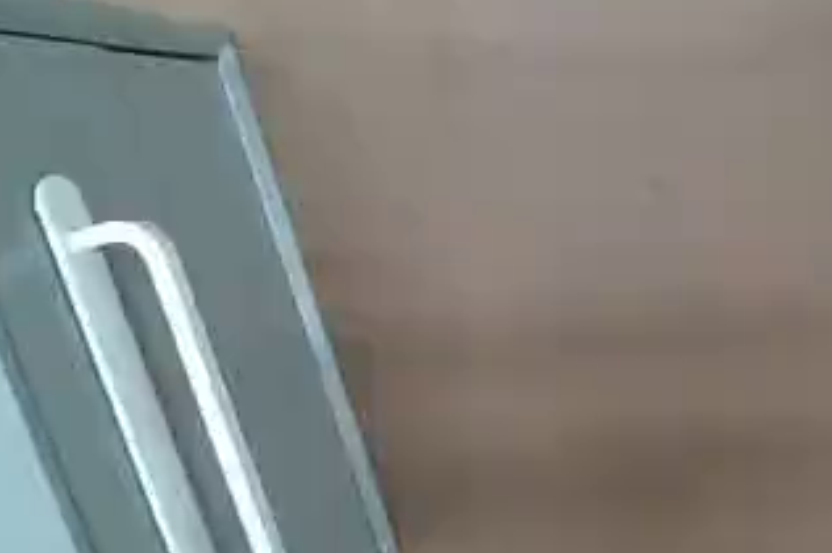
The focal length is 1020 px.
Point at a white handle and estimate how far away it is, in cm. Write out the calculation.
Position in the image: (72, 233)
Opposite edges: (116, 423), (221, 383)
Size in pixels = √((221 - 116)² + (423 - 383)²) = 112 px
Physical size ≈ 3.9 cm
Depth = focal length · physical size / size in pixels = 1020 · 3.9 / 112 = 35.5 cm
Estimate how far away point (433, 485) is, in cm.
65.4
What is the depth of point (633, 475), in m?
0.651
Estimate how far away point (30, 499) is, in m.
0.312
